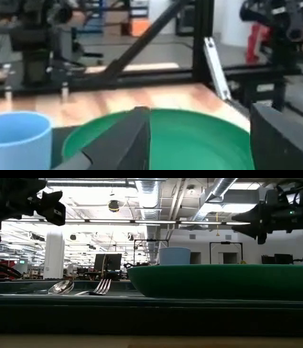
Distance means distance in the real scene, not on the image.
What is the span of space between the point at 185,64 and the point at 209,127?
0.409 m

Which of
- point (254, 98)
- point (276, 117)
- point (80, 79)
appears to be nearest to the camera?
point (276, 117)

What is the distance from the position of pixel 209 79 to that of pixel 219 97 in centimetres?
8.2

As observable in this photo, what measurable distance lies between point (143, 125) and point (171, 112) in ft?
1.594

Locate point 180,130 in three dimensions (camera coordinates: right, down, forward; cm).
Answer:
(4.5, 7.0, 55.4)

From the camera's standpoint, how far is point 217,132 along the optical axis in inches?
20.83

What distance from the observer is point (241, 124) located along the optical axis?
633 millimetres

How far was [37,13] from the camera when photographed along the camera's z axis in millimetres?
656

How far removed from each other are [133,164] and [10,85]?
0.718 metres

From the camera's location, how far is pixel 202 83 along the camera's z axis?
0.842 metres

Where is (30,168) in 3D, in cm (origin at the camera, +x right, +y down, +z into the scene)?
(-11.6, 8.0, 35.3)

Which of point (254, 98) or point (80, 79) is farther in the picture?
point (254, 98)

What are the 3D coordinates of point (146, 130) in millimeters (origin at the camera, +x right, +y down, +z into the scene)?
(-1, 11, 93)

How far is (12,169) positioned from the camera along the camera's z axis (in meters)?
0.345

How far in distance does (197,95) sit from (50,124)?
44.1 centimetres

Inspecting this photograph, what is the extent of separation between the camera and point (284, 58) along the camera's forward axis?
35.43 inches

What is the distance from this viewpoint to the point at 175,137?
54.7 centimetres

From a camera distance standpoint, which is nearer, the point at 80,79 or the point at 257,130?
the point at 257,130

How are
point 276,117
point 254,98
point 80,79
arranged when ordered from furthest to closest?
point 254,98, point 80,79, point 276,117

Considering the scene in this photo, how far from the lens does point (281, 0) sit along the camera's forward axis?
0.772 metres

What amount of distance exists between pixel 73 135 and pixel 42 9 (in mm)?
288

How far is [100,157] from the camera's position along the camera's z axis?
72 millimetres

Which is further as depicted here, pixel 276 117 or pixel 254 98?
pixel 254 98
